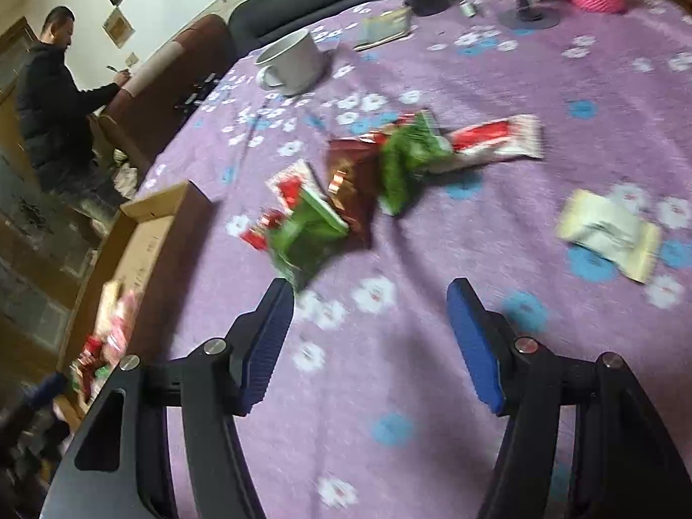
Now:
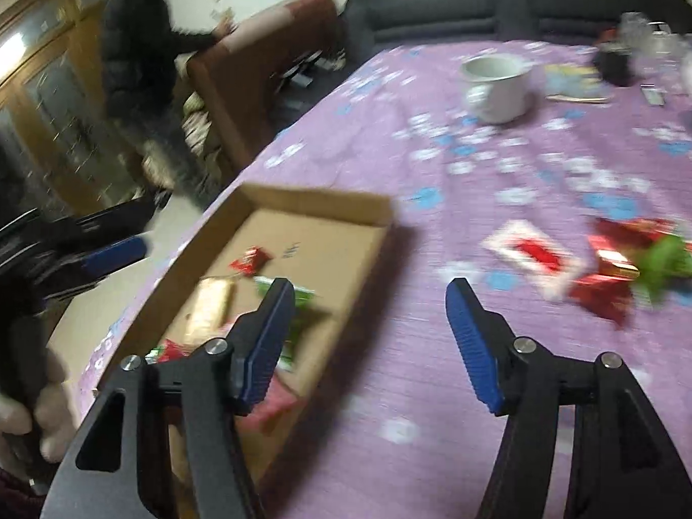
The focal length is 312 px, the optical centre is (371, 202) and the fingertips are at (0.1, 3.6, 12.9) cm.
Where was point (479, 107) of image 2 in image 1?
[270, 84]
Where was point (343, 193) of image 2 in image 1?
[164, 190]
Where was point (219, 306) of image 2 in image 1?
[112, 301]
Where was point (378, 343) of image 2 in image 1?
[188, 292]
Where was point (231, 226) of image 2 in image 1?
[122, 242]
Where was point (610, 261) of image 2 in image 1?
[333, 178]
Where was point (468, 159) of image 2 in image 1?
[265, 131]
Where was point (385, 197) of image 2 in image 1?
[183, 184]
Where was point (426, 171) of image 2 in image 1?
[235, 152]
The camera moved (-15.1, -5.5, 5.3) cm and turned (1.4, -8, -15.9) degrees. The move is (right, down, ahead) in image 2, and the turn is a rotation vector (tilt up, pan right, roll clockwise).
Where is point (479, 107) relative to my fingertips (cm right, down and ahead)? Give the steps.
Same point in image 1: (270, 84)
Lens distortion: too large to triangulate
Estimated depth ≈ 30.7 cm
Right of the camera ≈ 11.5 cm
Down from the camera ≈ -10.1 cm
Offset = (right, down, depth) - fingertips = (11.5, -10.1, 30.7) - (0.1, 3.6, 12.9) = (11.4, -13.7, 17.8) cm
Would closing now pinch that exact spot? no
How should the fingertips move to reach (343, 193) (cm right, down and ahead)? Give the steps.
Same point in image 1: (164, 190)
Lens distortion: too large to triangulate
Estimated depth ≈ 27.5 cm
Right of the camera = (x - centre x) × depth / focal length = (343 - 371) × 27.5 / 312 = -2.5 cm
Down from the camera = (y - centre y) × depth / focal length = (193 - 202) × 27.5 / 312 = -0.8 cm
Offset = (right, down, depth) - fingertips = (-2.5, -0.8, 27.5) - (0.1, 3.6, 12.9) = (-2.6, -4.4, 14.6) cm
Would closing now pinch that exact spot? no
